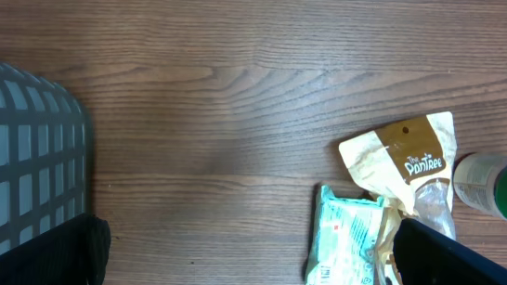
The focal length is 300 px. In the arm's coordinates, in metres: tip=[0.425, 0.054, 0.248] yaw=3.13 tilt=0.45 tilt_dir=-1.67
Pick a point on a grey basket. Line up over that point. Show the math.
Grey basket: at (20, 128)
Where the gripper would land: (238, 153)
Error right in the image ≈ -0.146 m
Error up in the image ≈ 0.029 m
Image right, in the arm's axes = (cos(yaw), sin(yaw)) = (cos(3.13), sin(3.13)) = (-1.000, 0.012)
Image up, in the arm's axes = (-sin(yaw), cos(yaw)) = (-0.012, -1.000)
Move = error right × image right + error up × image up = -0.146 × (-1.000, 0.012) + 0.029 × (-0.012, -1.000) = (0.146, -0.031) m
New position = tip + move = (0.425, 0.054) + (0.146, -0.031) = (0.571, 0.023) m
Length of the move = √(0.146² + (-0.031)²) = 0.149 m
Lined up to begin with (within 0.02 m)? 0.149 ≥ 0.02, so no
